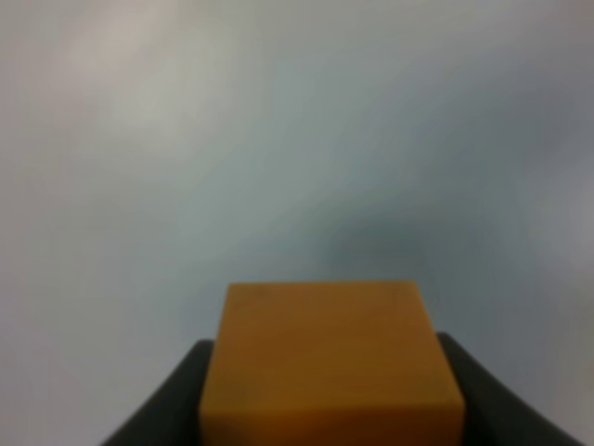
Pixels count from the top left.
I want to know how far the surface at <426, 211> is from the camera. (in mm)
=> It's roughly 223 millimeters from the lens.
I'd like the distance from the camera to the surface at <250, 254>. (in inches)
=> Roughly 8.8 inches from the viewpoint.
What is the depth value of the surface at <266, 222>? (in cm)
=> Looks like 22.2 centimeters.
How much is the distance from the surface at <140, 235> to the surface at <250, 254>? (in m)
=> My estimate is 0.043 meters.
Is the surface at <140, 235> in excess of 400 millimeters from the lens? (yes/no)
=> No.
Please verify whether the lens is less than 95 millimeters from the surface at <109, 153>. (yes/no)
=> No.
